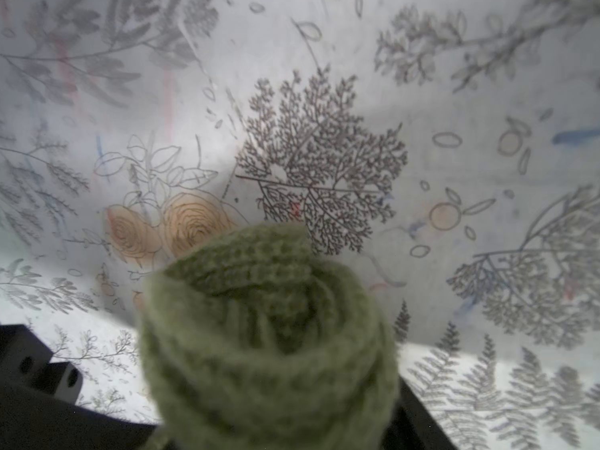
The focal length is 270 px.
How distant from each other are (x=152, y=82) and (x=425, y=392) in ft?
0.521

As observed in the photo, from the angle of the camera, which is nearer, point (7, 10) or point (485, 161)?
point (485, 161)

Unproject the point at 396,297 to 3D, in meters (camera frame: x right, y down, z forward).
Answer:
(0.037, 0.026, 0.101)

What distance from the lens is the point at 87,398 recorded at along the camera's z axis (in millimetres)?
205

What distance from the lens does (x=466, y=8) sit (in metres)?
0.069

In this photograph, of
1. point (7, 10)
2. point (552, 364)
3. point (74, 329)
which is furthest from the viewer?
point (74, 329)

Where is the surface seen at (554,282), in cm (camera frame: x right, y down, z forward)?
(8.1, 1.7, 8.3)

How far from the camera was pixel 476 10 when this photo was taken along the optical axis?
0.068 metres

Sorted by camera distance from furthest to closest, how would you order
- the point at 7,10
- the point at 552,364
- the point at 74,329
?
the point at 74,329 → the point at 7,10 → the point at 552,364

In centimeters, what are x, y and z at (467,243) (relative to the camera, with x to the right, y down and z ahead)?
(5.5, 0.6, 8.7)

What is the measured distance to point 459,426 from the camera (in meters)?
0.112

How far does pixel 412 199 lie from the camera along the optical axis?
8.8 cm

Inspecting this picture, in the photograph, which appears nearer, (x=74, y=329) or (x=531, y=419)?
(x=531, y=419)

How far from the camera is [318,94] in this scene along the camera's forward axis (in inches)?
3.40

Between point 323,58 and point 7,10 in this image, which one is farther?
point 7,10

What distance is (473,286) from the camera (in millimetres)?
91

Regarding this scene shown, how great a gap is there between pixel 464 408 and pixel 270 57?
5.72 inches

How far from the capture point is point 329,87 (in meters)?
0.085

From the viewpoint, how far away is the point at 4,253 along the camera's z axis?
172 millimetres

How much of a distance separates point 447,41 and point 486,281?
70 millimetres

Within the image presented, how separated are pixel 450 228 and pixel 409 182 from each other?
2.0 cm

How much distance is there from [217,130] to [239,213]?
30mm

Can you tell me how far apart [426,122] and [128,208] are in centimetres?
12.9
